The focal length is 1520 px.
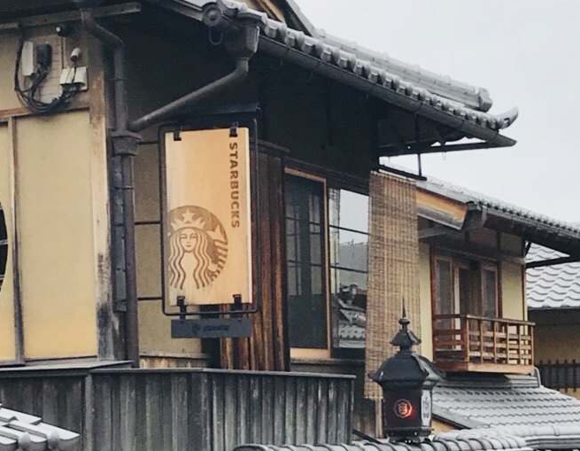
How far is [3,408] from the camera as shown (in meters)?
9.69

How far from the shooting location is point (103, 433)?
37.8ft

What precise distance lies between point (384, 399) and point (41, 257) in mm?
4509

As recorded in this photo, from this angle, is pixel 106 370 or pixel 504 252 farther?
pixel 504 252

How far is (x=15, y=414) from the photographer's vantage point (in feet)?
30.7

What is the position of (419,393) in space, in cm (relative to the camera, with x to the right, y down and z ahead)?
(125, 162, 1457)

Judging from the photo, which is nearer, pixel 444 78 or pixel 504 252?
pixel 444 78

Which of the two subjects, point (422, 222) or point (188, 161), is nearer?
point (188, 161)

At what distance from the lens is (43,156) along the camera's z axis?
1171 cm

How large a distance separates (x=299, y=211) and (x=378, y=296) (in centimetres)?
131

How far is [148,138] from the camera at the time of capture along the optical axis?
494 inches

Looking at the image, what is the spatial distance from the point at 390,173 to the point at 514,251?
318 inches

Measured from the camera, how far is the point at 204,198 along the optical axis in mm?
11639

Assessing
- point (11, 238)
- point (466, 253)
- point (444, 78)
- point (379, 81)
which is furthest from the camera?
point (466, 253)

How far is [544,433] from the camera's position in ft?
64.5

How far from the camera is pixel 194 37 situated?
1258 cm

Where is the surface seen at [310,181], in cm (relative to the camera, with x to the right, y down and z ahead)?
(20, -44, 1515)

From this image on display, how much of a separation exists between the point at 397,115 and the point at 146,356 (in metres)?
5.29

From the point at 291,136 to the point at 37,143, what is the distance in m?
3.59

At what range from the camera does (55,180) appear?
11.6 metres

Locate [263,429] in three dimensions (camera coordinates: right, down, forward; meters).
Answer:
(-0.21, 1.63, 12.13)

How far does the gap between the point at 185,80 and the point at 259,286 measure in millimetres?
1974

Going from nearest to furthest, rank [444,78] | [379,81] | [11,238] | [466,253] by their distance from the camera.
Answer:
1. [11,238]
2. [379,81]
3. [444,78]
4. [466,253]
